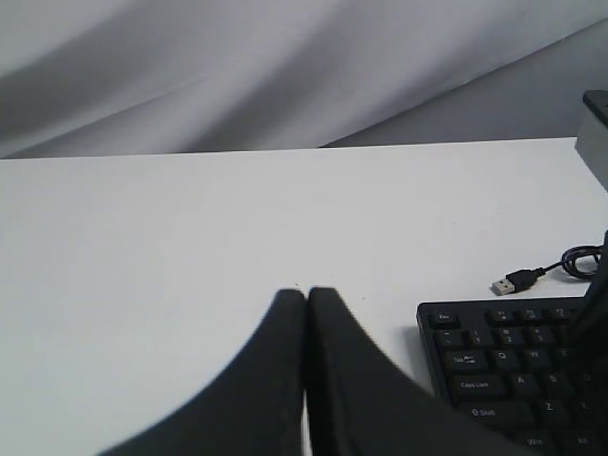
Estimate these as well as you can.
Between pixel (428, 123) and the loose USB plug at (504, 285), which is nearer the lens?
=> The loose USB plug at (504, 285)
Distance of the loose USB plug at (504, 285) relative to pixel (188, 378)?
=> 254 millimeters
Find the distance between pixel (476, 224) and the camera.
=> 514 millimeters
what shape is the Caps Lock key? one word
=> Rectangular
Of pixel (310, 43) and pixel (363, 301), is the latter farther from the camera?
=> No
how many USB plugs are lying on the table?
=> There's one USB plug on the table.
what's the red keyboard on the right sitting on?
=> The keyboard is black, not red, and it's sitting on a white tabletop.
